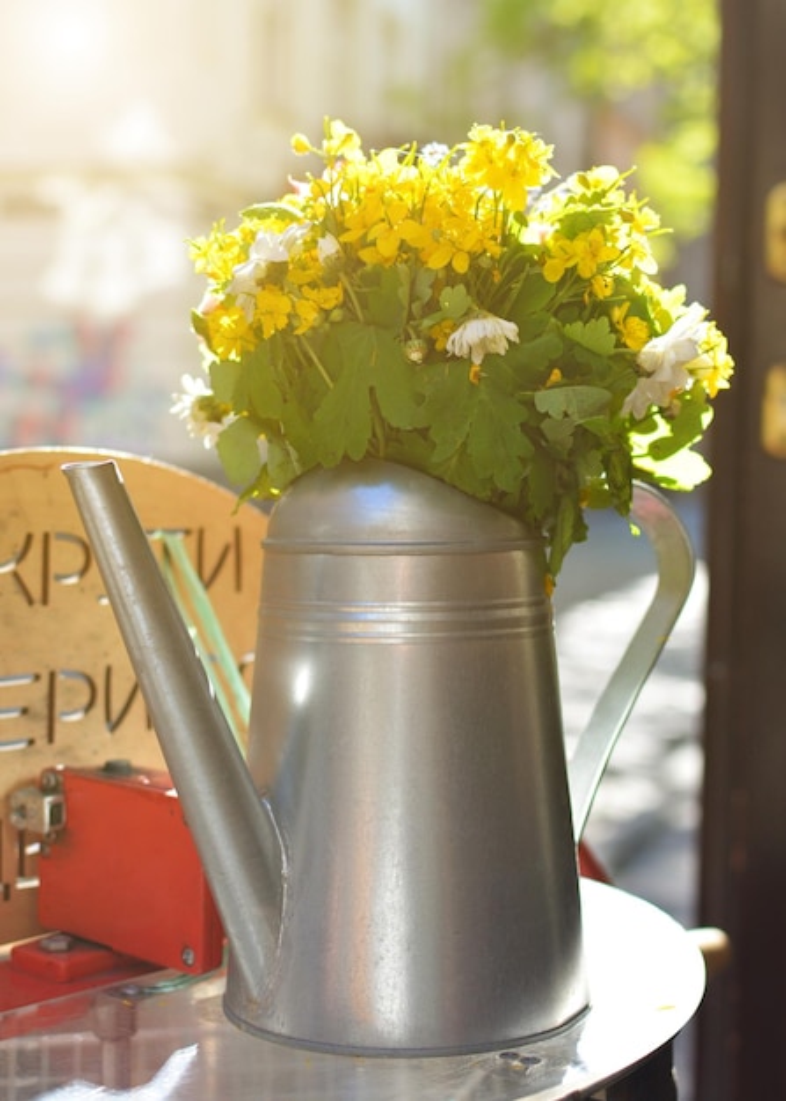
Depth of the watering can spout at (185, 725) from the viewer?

roughly 106.2 cm

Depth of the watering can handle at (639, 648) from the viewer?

roughly 119.4 cm

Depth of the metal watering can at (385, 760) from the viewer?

roughly 105.7 cm

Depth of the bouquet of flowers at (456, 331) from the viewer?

roughly 104.9 cm

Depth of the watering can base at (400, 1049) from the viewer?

roughly 104.8 cm

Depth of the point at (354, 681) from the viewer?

roughly 106.3 cm

